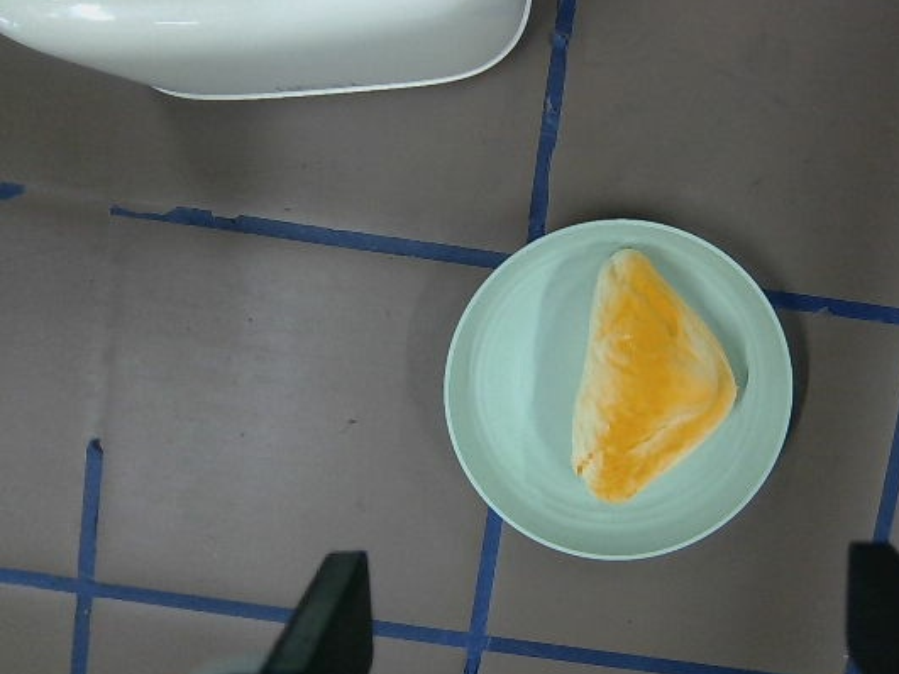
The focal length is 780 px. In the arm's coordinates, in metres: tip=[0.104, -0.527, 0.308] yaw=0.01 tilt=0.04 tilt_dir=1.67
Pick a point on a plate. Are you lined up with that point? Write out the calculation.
Plate: pixel (510, 434)
Where the gripper would land: (570, 351)
Gap right in the picture ≈ -0.036 m
Gap up in the picture ≈ -0.050 m
Picture right, in the arm's axes = (cos(yaw), sin(yaw)) = (cos(0.01), sin(0.01)) = (1.000, 0.010)
Picture up, in the arm's axes = (-sin(yaw), cos(yaw)) = (-0.010, 1.000)
Move = gap right × picture right + gap up × picture up = -0.036 × (1.000, 0.010) + (-0.050) × (-0.010, 1.000) = (-0.035, -0.050) m
Goal = tip + move = (0.104, -0.527) + (-0.035, -0.050) = (0.069, -0.577) m
Distance to move = √((-0.035)² + (-0.050)²) = 0.061 m
Lined up (within 0.02 m)? 0.061 ≥ 0.02, so no
